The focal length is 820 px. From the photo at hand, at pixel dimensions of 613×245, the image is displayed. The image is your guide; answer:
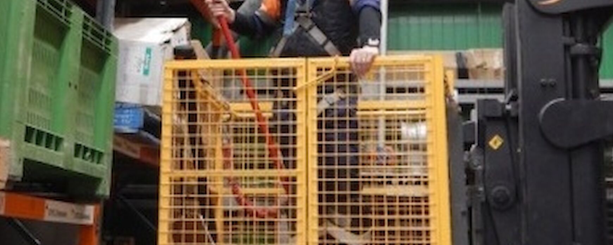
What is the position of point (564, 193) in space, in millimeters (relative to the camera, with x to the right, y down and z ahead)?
(1137, 311, 3625)

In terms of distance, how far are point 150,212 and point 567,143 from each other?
602 cm

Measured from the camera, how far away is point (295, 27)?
407 centimetres

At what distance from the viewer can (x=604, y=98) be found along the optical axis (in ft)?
13.1

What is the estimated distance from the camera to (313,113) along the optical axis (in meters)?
3.37

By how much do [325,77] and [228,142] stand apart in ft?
1.66

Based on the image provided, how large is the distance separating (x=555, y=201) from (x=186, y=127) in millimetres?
1639

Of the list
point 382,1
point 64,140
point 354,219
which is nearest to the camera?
point 354,219

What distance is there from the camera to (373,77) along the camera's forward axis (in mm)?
3416

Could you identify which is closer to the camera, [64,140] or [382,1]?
[64,140]

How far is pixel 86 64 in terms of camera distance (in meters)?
4.38

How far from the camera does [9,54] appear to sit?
3471mm

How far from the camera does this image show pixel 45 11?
382 cm

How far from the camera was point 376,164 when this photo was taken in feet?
11.1

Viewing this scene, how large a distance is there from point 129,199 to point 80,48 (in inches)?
182

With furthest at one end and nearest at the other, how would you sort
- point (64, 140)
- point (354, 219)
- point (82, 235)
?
point (82, 235), point (64, 140), point (354, 219)

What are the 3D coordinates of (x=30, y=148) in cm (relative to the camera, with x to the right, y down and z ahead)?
(-120, 11, 358)

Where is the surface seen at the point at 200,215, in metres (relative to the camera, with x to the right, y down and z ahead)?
(-0.44, 0.38, 3.39)

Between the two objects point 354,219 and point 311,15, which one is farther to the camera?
point 311,15

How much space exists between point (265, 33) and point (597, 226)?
1.95m

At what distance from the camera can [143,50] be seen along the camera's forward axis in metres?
5.37

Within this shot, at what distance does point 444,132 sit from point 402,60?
340 mm

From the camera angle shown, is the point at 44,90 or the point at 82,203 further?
the point at 82,203
